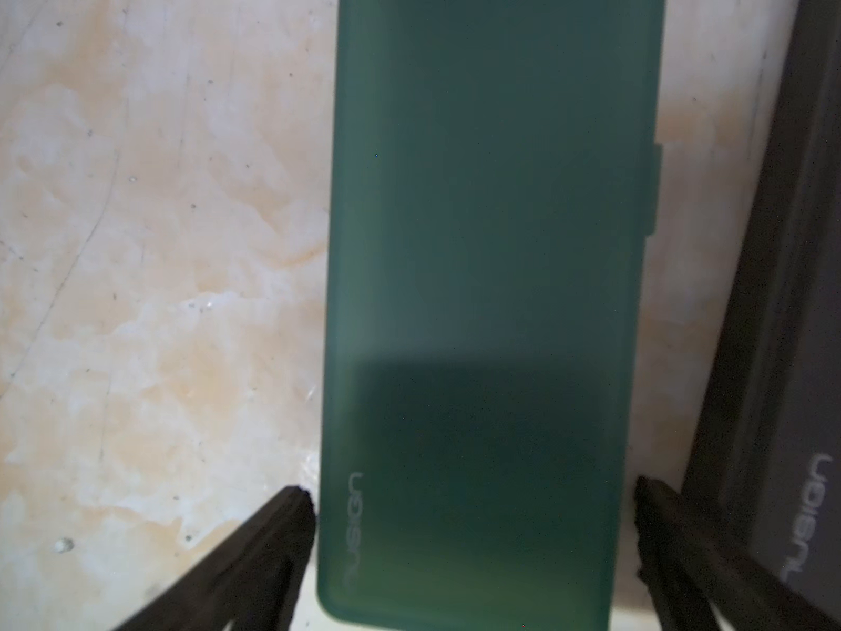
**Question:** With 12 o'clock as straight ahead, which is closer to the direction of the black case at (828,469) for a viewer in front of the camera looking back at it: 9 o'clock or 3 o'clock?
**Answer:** 9 o'clock.

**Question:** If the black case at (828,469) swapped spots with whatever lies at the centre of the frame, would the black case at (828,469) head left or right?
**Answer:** Left.

